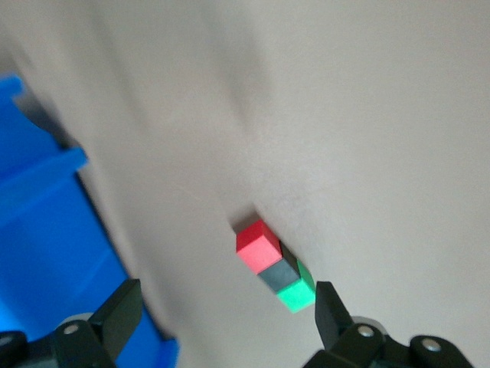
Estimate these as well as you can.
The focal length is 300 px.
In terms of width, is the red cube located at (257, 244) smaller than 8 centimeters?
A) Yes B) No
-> A) Yes
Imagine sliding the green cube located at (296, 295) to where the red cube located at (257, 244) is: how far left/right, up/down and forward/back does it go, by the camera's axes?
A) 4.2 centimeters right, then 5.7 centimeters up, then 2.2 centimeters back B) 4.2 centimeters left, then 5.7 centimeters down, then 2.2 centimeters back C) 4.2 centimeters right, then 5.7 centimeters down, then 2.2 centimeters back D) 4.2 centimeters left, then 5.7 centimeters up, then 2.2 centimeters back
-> D) 4.2 centimeters left, then 5.7 centimeters up, then 2.2 centimeters back
